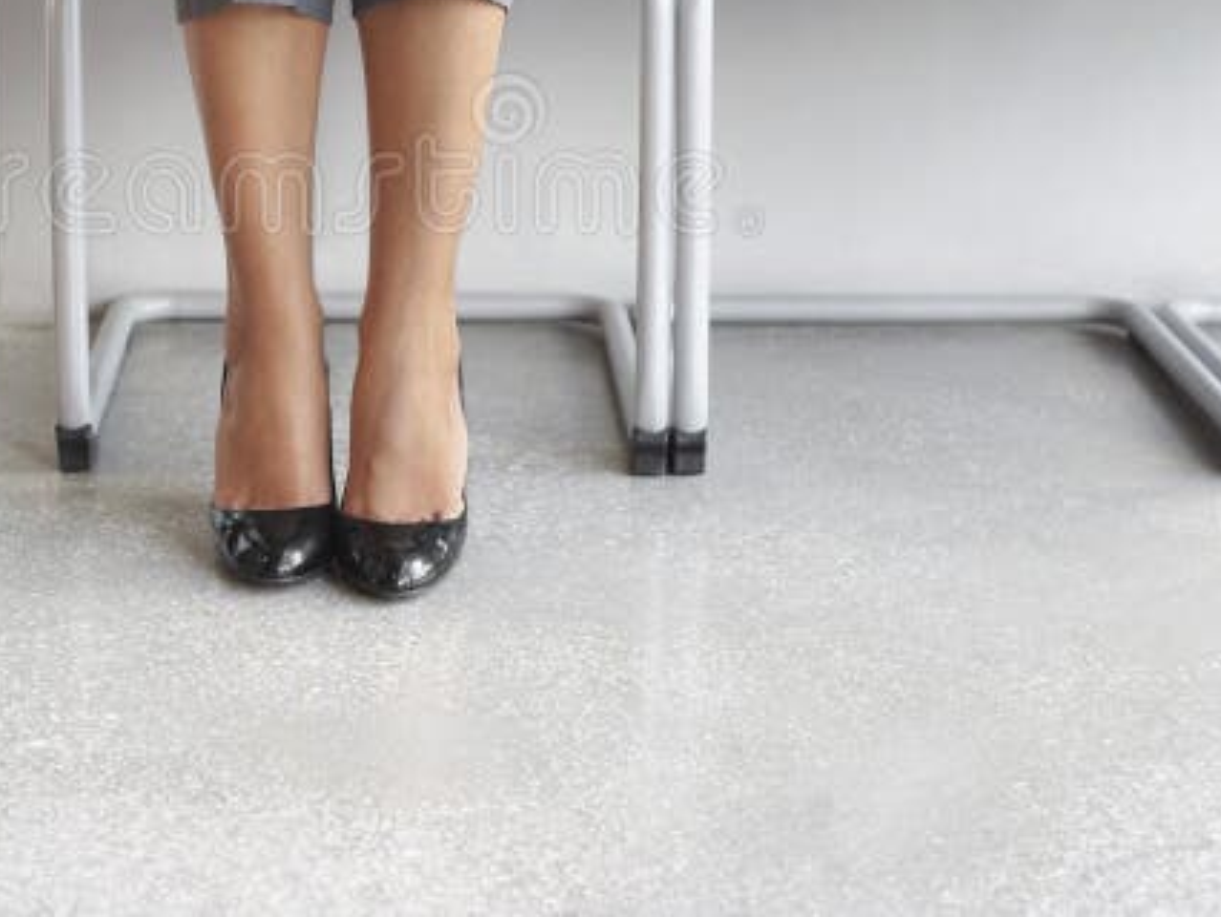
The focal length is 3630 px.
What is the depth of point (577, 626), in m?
2.646
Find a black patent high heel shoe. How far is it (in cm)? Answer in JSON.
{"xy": [402, 545], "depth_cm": 269.9}
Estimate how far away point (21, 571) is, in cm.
274.6
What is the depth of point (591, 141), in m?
3.453
